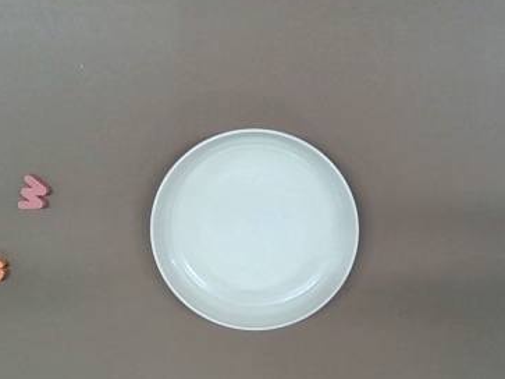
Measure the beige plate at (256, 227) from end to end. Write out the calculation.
Actual span ≈ 19.9 cm
Opposite edges: (150, 229), (359, 229)
Span in the image = 359 − 150 = 209 px
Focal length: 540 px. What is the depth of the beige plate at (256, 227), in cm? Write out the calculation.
Depth = focal length × actual span ÷ span in the image = 540 × 19.9 ÷ 209 = 51.4 cm
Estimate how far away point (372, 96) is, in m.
0.505
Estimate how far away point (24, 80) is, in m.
0.506
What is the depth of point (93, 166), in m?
0.524
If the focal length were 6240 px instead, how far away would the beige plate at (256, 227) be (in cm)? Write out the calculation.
Depth = focal length × actual span ÷ span in the image = 6240 × 19.9 ÷ 209 = 594.1 cm
